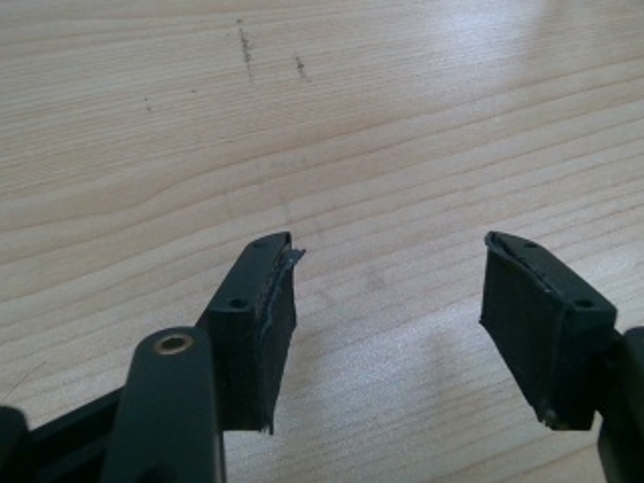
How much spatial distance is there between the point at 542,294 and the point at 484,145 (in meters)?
0.102

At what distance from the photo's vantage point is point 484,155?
0.160 meters

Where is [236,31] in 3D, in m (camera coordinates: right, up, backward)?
(-0.038, 0.095, -0.199)

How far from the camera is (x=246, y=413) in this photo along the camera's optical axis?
0.077 metres

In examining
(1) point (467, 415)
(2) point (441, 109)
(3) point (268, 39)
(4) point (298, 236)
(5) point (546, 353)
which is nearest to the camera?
(5) point (546, 353)

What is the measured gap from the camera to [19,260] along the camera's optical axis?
0.490ft

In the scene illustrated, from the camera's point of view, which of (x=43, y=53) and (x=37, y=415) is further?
(x=43, y=53)

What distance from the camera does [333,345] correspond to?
0.130m

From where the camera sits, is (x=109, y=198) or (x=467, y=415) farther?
(x=109, y=198)

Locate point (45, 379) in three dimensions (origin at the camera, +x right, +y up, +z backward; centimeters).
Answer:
(-8.0, -4.0, -13.0)

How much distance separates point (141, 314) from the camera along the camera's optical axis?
138 mm

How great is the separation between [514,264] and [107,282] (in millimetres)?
123

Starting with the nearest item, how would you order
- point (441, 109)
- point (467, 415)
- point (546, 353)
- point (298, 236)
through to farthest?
point (546, 353), point (467, 415), point (298, 236), point (441, 109)

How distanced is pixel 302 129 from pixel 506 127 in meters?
0.079

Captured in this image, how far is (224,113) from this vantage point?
0.176 metres

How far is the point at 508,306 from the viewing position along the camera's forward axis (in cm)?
8.7

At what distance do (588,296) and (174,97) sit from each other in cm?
16.7

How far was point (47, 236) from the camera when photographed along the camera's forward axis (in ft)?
0.503

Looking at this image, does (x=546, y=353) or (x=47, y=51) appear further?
(x=47, y=51)

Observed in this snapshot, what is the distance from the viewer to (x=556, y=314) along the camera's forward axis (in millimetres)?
70

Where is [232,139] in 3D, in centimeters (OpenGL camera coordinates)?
(-3.4, 3.9, -16.9)

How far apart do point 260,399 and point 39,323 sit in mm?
99

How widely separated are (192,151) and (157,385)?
0.400 ft
